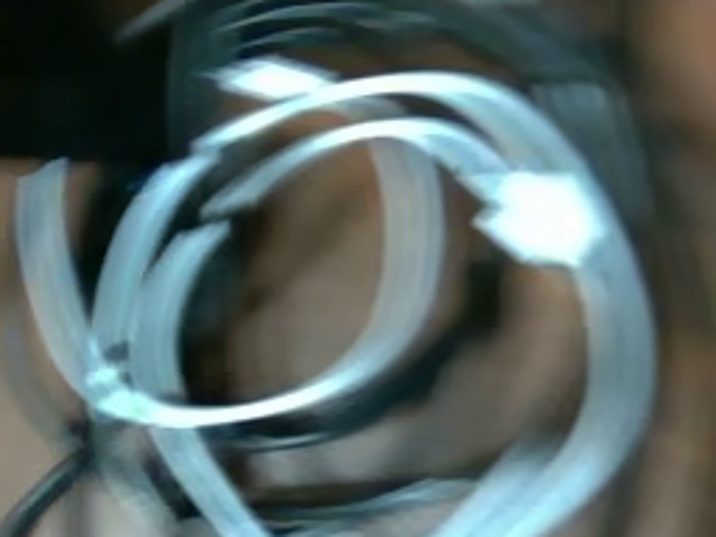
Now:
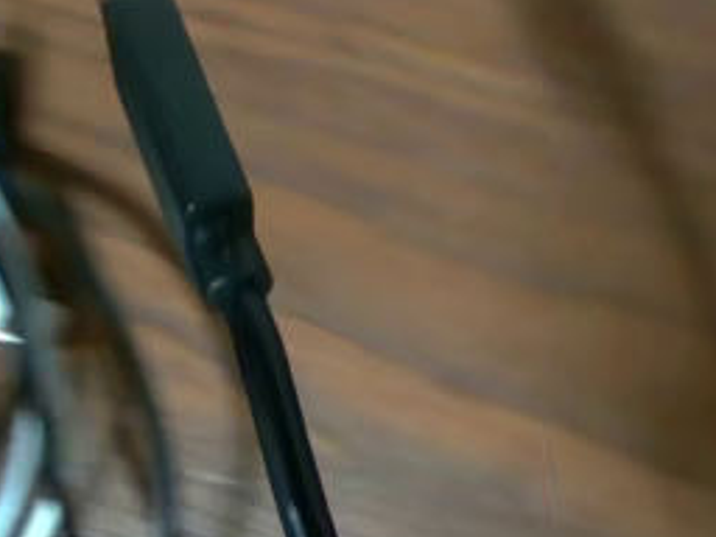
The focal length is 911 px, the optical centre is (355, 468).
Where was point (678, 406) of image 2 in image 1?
out of view
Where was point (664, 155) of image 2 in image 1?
out of view
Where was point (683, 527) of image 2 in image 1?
out of view
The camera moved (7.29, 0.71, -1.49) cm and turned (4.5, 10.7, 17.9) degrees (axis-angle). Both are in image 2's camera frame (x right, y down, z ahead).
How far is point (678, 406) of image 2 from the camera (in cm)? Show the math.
Match in image 1: out of view, so can't triangulate
Depth by eye ≈ 18.0 cm
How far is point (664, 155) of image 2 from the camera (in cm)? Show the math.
Match in image 1: out of view, so can't triangulate
Depth by eye ≈ 18.1 cm
